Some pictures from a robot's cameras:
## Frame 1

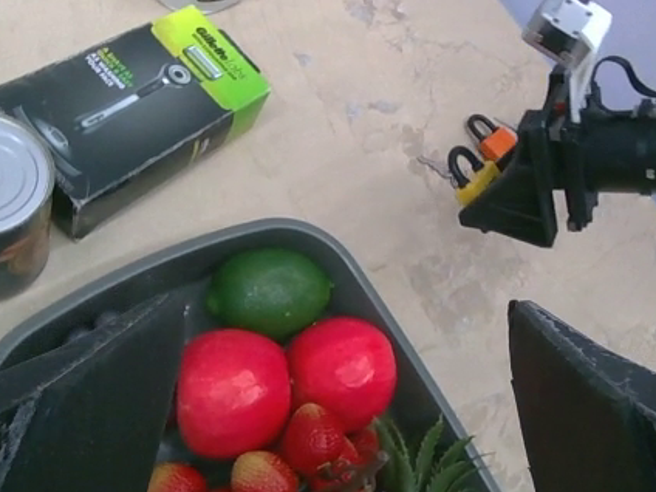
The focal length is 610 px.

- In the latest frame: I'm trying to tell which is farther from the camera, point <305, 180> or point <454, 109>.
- point <454, 109>
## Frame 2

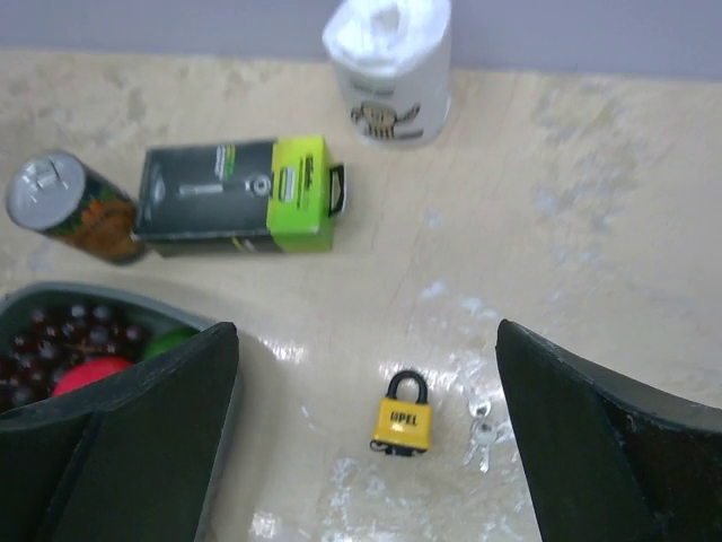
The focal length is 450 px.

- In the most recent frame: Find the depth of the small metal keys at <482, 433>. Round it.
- around 37 cm
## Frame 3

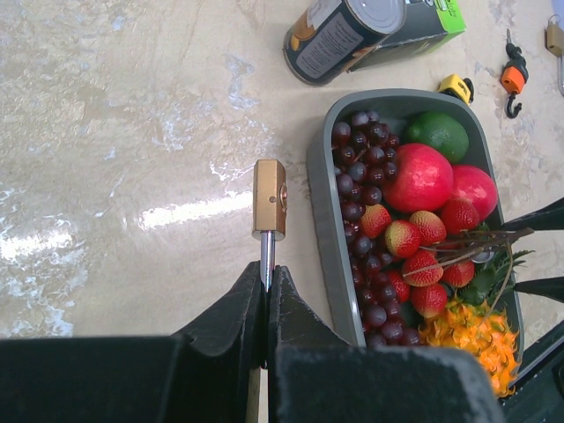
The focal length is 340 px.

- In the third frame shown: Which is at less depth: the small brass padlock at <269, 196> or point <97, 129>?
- the small brass padlock at <269, 196>
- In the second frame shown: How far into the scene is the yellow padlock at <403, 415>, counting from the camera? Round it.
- around 36 cm
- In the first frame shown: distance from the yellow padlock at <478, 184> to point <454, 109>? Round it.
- around 20 cm
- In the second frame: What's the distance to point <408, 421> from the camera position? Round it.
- around 36 cm
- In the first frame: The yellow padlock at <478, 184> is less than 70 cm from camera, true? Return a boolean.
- true
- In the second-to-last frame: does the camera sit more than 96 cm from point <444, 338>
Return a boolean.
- false
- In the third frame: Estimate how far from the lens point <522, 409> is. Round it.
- around 50 cm
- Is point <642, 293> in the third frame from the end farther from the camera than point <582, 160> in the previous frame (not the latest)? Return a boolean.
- true
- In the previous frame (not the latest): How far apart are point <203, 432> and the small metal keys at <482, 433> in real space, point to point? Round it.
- around 30 cm
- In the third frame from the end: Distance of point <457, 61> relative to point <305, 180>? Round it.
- around 27 cm
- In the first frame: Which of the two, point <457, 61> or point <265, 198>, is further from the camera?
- point <457, 61>
